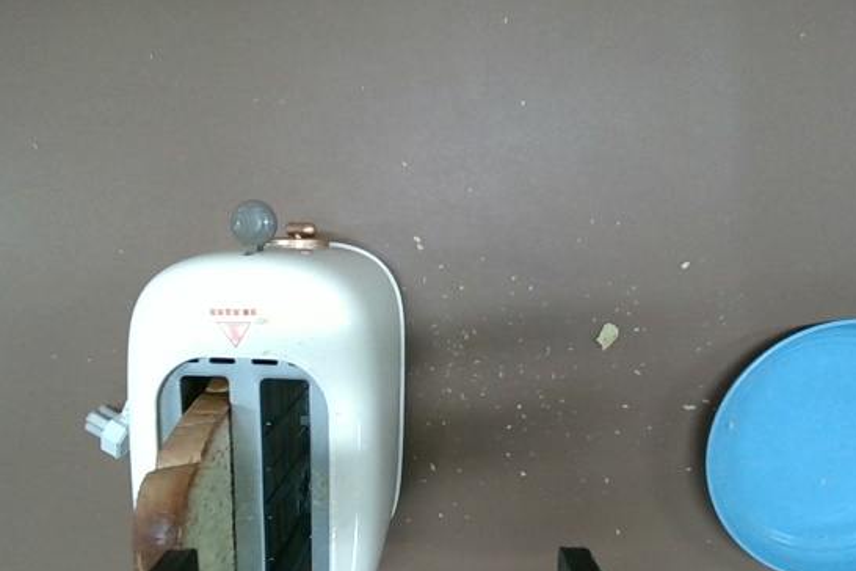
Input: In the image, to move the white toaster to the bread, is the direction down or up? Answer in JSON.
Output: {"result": "down"}
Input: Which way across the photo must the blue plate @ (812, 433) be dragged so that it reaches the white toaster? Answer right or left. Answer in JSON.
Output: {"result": "left"}
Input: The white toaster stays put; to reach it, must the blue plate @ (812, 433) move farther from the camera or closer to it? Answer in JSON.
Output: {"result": "closer"}
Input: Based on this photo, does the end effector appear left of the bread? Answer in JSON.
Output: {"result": false}
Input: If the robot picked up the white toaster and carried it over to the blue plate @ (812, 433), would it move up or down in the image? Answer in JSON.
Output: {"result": "down"}
